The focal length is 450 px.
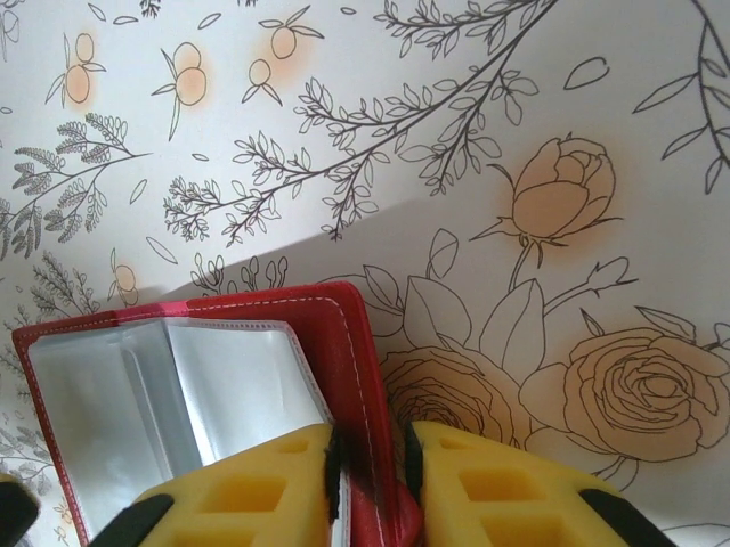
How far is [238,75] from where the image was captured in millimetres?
106

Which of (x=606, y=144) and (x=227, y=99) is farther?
(x=227, y=99)

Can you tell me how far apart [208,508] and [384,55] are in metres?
0.09

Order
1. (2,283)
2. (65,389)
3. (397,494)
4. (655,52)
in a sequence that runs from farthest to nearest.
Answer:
(2,283) > (65,389) > (397,494) > (655,52)

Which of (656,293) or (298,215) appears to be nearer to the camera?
(656,293)

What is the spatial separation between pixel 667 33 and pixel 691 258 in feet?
0.12

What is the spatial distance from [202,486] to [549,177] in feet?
0.25

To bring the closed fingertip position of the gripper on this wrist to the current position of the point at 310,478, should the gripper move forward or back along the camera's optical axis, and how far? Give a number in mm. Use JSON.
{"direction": "back", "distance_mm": 25}

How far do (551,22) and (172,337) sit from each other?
4.69 inches

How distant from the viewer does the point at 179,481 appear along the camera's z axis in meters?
0.07

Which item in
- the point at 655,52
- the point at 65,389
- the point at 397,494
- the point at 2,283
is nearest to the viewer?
the point at 655,52

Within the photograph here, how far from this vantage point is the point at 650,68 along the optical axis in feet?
0.23

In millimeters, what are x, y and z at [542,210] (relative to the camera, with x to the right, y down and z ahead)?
(32, -12, 81)

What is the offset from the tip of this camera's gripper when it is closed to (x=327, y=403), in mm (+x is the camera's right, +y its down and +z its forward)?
(-10, -7, 4)

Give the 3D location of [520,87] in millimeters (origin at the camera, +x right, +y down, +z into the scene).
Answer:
(27, -33, 79)

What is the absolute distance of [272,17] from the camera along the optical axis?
0.323 feet

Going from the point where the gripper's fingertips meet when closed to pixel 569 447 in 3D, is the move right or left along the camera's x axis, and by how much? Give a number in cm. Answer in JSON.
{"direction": "right", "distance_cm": 3.9}

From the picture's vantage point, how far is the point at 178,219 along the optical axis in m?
0.12

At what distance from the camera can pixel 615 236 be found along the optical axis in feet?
0.25

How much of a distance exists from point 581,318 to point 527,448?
3.0cm

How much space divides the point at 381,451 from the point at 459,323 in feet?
0.11

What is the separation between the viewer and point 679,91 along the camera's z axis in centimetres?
6.9

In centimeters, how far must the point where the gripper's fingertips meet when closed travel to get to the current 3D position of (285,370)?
2.5

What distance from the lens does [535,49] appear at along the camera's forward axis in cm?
7.6

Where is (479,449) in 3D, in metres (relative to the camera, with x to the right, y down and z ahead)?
(0.019, 0.030, 0.075)

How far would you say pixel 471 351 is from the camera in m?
0.09
